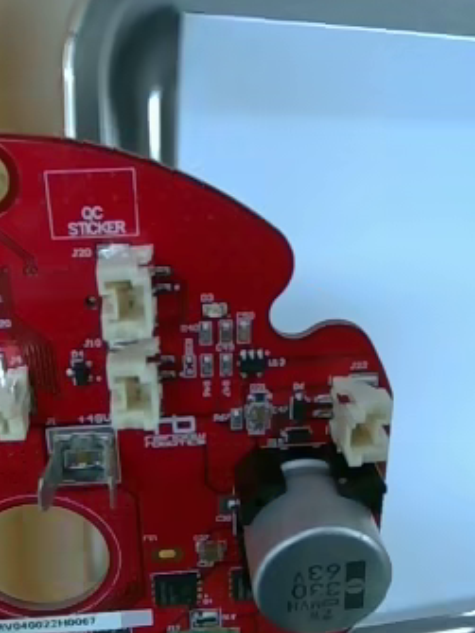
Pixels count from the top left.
please estimate depth for the surface at [203, 174]
233 mm
Let me know the depth of the surface at [451, 503].
276 mm
farther from camera: the surface at [457, 299] or the surface at [8, 112]?
The surface at [457, 299]
Depth estimate for the surface at [93, 127], please.
198 mm
